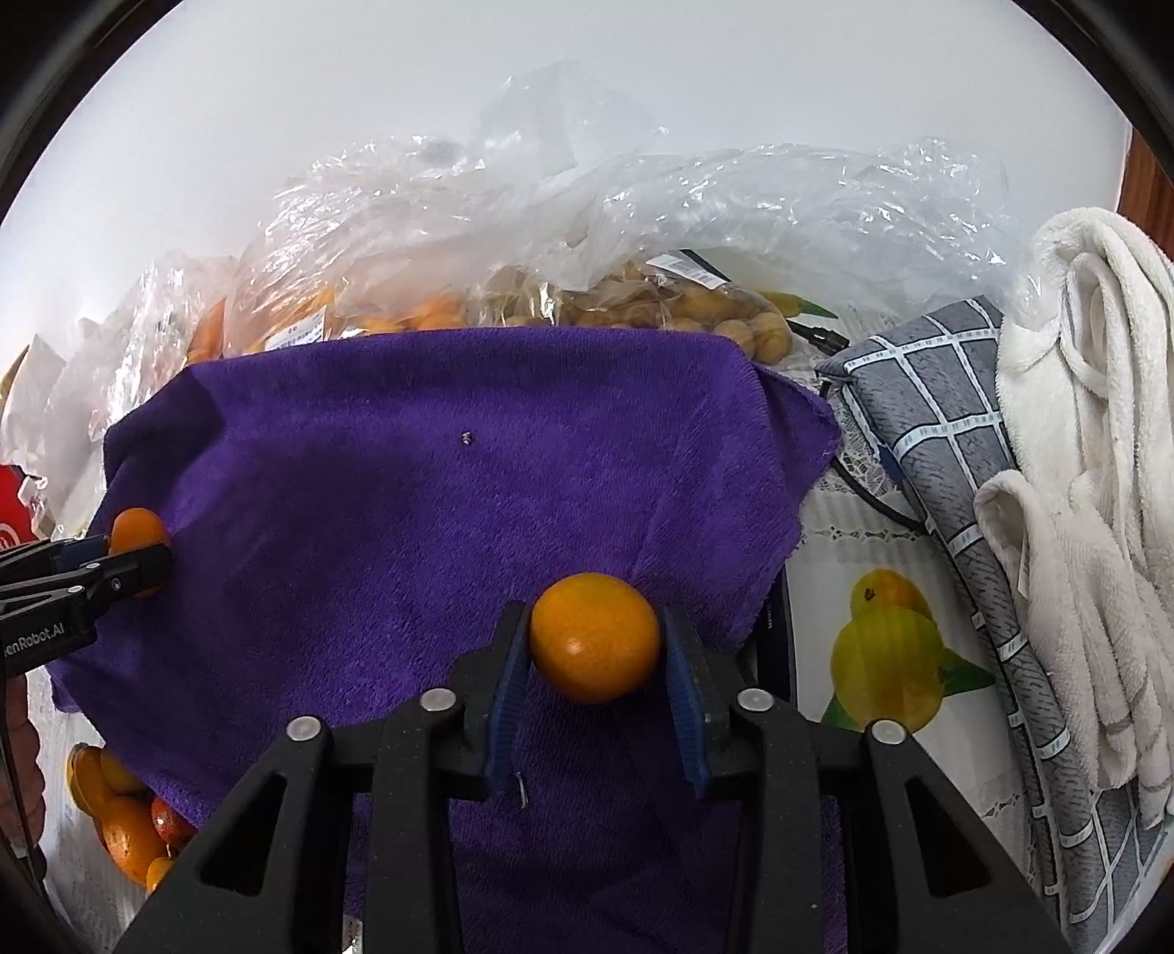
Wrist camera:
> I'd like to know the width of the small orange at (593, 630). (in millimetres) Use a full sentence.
The real-world width of the small orange at (593, 630) is close to 31 mm.
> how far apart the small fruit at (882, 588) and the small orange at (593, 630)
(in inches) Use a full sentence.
The vector from the small fruit at (882, 588) to the small orange at (593, 630) has a length of 4.5 in.
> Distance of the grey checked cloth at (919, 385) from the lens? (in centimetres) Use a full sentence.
In this image, the depth of the grey checked cloth at (919, 385) is roughly 14.9 cm.
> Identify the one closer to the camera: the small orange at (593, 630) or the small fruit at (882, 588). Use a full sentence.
Between the small orange at (593, 630) and the small fruit at (882, 588), the one more in the foreground is the small orange.
